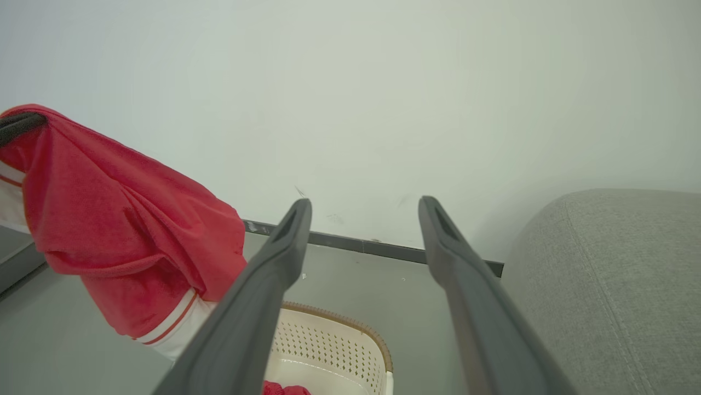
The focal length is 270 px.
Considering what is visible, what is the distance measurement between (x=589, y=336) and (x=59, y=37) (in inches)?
45.81

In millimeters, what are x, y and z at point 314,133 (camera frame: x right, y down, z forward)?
(-76, -132, 574)

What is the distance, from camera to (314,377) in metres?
0.497

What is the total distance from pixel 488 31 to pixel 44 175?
0.506m

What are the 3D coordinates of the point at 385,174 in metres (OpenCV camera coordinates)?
(0.073, -0.045, 0.576)

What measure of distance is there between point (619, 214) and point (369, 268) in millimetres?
511

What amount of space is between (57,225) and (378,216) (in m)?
0.541

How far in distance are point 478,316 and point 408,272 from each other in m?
0.651

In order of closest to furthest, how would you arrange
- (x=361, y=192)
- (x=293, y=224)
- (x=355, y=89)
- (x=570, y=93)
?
(x=293, y=224), (x=570, y=93), (x=355, y=89), (x=361, y=192)

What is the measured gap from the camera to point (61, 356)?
56.8cm

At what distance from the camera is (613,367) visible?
0.197 m

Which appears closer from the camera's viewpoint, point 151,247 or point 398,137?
point 151,247

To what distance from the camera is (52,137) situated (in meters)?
0.191

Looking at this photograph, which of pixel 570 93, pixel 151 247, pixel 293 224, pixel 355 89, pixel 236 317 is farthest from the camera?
pixel 355 89

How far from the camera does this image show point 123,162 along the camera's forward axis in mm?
222

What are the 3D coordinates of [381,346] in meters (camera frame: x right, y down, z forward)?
(0.044, 0.217, 0.392)

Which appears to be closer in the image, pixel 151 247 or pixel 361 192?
pixel 151 247

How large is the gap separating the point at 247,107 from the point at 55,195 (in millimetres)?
441

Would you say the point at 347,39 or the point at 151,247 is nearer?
the point at 151,247

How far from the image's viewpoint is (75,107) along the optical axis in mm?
802

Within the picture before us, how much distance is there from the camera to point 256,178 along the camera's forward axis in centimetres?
71.3

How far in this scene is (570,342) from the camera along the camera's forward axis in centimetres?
24.0

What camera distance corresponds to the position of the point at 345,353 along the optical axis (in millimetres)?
465
